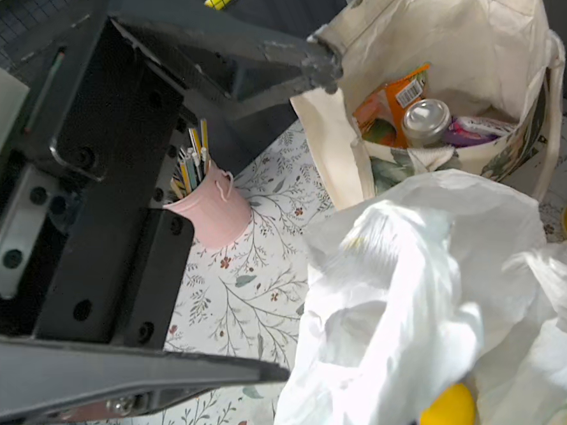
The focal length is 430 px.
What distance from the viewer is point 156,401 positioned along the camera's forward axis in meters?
0.165

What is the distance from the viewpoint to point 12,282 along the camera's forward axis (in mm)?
162

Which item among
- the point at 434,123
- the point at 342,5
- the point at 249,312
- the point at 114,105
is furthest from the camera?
the point at 342,5

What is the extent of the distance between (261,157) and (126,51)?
1.968 feet

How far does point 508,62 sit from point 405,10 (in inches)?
5.32

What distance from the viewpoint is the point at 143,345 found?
0.611ft

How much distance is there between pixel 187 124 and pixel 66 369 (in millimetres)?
116

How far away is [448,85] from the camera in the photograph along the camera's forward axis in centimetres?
53.9

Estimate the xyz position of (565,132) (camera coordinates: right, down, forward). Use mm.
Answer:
(384, -101, 512)

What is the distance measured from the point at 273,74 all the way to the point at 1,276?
11.0 centimetres

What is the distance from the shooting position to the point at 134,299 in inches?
7.22

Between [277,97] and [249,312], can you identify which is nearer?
[277,97]

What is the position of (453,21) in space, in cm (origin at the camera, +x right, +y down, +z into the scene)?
(20.7, -22.0, 48.1)

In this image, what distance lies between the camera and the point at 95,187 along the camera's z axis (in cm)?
17.5

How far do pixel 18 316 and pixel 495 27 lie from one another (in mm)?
450

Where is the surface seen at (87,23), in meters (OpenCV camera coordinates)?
(-0.067, -0.064, 0.171)

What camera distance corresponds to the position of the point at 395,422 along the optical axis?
0.250 ft

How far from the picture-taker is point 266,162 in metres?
0.760

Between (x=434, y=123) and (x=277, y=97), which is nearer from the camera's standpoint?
(x=277, y=97)

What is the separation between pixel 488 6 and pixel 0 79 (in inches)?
16.50

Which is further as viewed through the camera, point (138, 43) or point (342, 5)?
point (342, 5)

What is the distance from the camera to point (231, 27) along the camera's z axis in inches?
6.12

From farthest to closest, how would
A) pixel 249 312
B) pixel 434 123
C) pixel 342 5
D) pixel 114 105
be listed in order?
1. pixel 342 5
2. pixel 249 312
3. pixel 434 123
4. pixel 114 105
